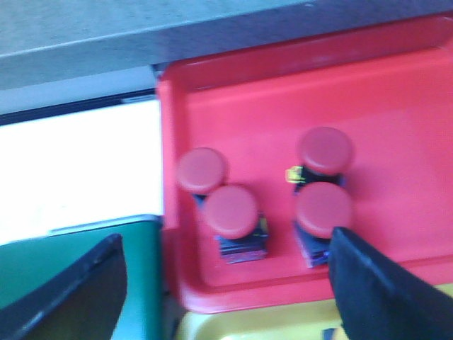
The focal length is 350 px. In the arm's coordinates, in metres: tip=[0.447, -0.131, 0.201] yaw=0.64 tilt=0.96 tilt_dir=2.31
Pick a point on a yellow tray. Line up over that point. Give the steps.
Yellow tray: pixel (298, 321)
Spot straight below the gripper: (266, 336)
Offset right in the image: about 0.024 m
Offset up in the image: about 0.008 m
Image right, in the arm's axes = (cos(yaw), sin(yaw)) = (cos(0.64), sin(0.64)) = (0.802, 0.597)
Image up, in the arm's axes = (-sin(yaw), cos(yaw)) = (-0.597, 0.802)
Move = offset right * image right + offset up * image up = 0.024 * (0.802, 0.597) + 0.008 * (-0.597, 0.802) = (0.014, 0.021) m
Goal = tip + move = (0.447, -0.131) + (0.014, 0.021) = (0.461, -0.110) m
Distance to move = sqrt(0.014^2 + 0.021^2) = 0.025 m
Lined up already (within 0.02 m)? 0.025 >= 0.02, so no
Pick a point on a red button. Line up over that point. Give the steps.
Red button: pixel (323, 202)
Spot straight below the gripper: (266, 336)
Offset right in the image: about 0.046 m
Offset up in the image: about 0.065 m
Image right, in the arm's axes = (cos(yaw), sin(yaw)) = (cos(0.64), sin(0.64)) = (0.802, 0.597)
Image up, in the arm's axes = (-sin(yaw), cos(yaw)) = (-0.597, 0.802)
Move = offset right * image right + offset up * image up = 0.046 * (0.802, 0.597) + 0.065 * (-0.597, 0.802) = (-0.002, 0.080) m
Goal = tip + move = (0.447, -0.131) + (-0.002, 0.080) = (0.445, -0.051) m
Distance to move = sqrt((-0.002)^2 + 0.080^2) = 0.080 m
Lined up already (within 0.02 m)? 0.080 >= 0.02, so no
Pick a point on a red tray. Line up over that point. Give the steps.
Red tray: pixel (376, 83)
Spot straight below the gripper: (266, 336)
Offset right in the image: about 0.133 m
Offset up in the image: about 0.232 m
Image right, in the arm's axes = (cos(yaw), sin(yaw)) = (cos(0.64), sin(0.64)) = (0.802, 0.597)
Image up, in the arm's axes = (-sin(yaw), cos(yaw)) = (-0.597, 0.802)
Move = offset right * image right + offset up * image up = 0.133 * (0.802, 0.597) + 0.232 * (-0.597, 0.802) = (-0.032, 0.265) m
Goal = tip + move = (0.447, -0.131) + (-0.032, 0.265) = (0.415, 0.134) m
Distance to move = sqrt((-0.032)^2 + 0.265^2) = 0.267 m
Lined up already (within 0.02 m)? 0.267 >= 0.02, so no
